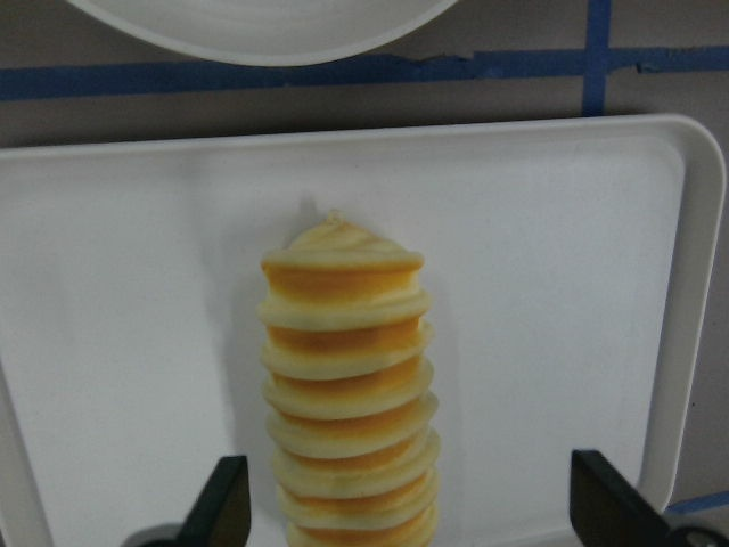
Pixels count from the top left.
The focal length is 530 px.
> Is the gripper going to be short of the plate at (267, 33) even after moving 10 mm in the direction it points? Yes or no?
yes
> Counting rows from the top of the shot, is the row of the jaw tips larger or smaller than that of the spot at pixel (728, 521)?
smaller
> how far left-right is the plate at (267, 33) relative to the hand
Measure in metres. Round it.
0.04 to the left
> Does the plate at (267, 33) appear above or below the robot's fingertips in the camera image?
above
